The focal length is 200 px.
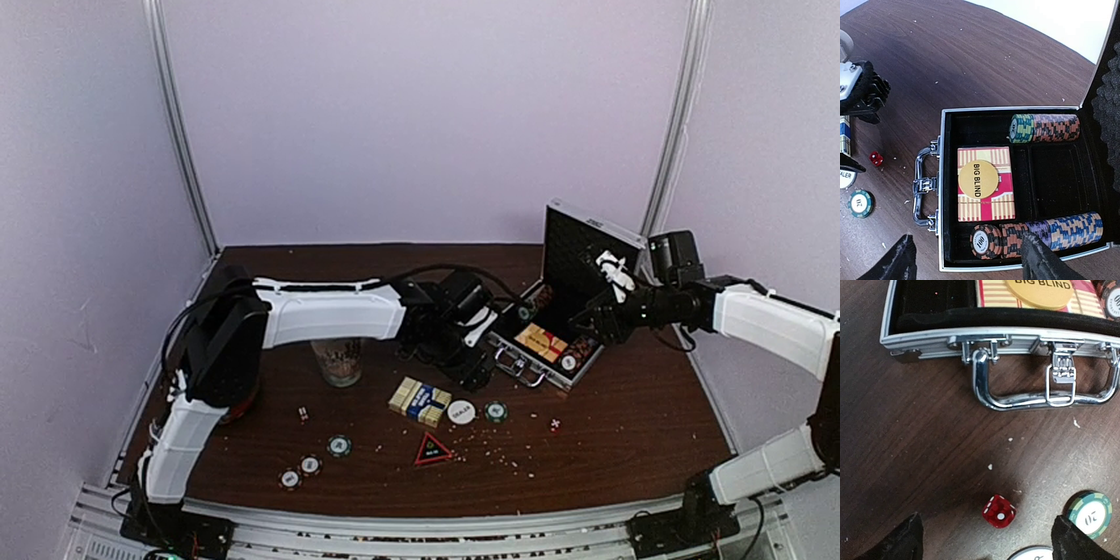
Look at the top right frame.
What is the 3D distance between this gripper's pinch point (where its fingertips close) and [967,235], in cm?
13.6

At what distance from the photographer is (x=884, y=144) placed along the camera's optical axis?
27.7 centimetres

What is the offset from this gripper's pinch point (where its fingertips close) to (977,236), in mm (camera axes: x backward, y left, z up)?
(-113, -3, -55)

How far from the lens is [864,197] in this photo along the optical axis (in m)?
0.232

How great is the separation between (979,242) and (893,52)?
15.75 inches

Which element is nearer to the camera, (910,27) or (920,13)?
(910,27)

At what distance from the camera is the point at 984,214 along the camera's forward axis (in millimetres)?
213

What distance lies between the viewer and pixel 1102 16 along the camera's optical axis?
0.296m

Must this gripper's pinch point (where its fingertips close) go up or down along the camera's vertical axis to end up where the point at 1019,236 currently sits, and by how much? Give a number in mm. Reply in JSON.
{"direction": "down", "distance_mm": 45}

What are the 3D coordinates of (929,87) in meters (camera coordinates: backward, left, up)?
(-0.328, 0.087, 0.091)

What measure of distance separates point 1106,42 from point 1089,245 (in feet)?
0.753

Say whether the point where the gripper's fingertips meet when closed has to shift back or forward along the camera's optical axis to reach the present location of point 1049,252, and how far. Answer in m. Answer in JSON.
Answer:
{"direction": "back", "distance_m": 0.021}

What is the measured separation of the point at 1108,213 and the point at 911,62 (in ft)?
1.366

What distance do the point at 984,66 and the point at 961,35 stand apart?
4.65 inches

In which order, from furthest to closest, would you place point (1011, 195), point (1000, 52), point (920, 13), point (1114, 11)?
point (920, 13), point (1000, 52), point (1011, 195), point (1114, 11)

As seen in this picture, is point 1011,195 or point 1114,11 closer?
point 1114,11

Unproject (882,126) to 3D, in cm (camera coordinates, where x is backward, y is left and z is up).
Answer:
(-29.0, 15.6, 2.1)

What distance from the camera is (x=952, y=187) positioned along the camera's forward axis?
0.227 meters

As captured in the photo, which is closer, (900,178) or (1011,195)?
(1011,195)

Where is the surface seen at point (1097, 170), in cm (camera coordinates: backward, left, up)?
(-22.4, -15.4, -3.9)

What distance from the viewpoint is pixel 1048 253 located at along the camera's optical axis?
0.071 metres

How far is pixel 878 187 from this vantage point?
247 mm

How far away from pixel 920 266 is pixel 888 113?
0.239m

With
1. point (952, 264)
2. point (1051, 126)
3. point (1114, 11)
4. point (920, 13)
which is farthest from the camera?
point (920, 13)

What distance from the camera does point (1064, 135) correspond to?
0.251m

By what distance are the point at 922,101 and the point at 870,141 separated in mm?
107

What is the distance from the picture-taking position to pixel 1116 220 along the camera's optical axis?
0.624 feet
